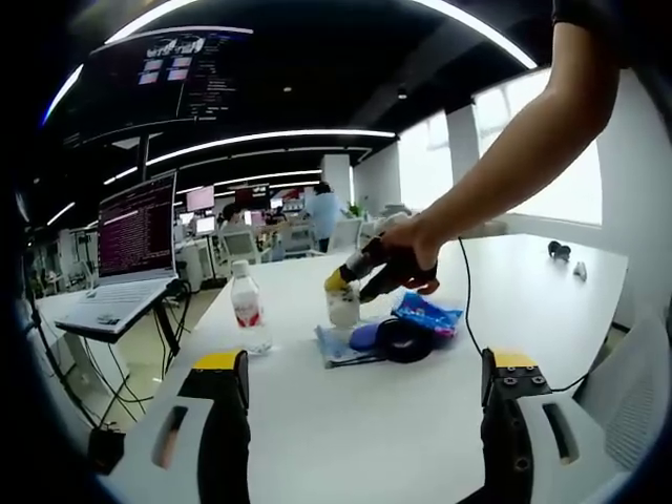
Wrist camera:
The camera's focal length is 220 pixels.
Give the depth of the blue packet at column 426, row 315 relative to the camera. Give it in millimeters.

I'd estimate 413 millimeters.

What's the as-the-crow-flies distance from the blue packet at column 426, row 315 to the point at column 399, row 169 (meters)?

Around 4.856 meters.

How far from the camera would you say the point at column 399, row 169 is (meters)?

It's about 4.698 meters away.

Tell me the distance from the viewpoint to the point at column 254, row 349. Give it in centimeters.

35.9 centimeters.

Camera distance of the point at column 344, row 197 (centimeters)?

I'd say 597.2 centimeters.

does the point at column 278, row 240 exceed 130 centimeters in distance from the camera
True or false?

True

